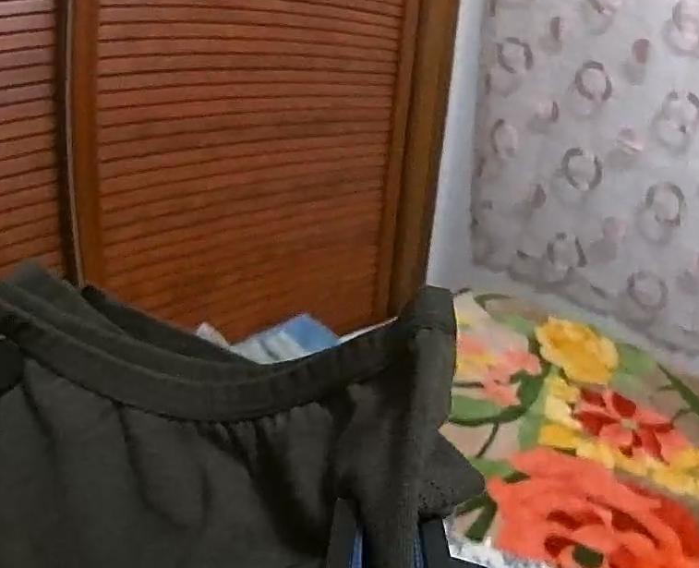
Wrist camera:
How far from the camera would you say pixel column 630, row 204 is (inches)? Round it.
69 inches.
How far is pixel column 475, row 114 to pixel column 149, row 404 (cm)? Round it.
212 centimeters.
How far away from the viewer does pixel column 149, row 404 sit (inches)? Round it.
7 inches.
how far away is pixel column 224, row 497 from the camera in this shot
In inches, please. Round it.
6 inches.
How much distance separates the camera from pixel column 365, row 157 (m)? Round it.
1.16 meters.
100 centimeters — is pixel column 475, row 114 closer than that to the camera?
No.
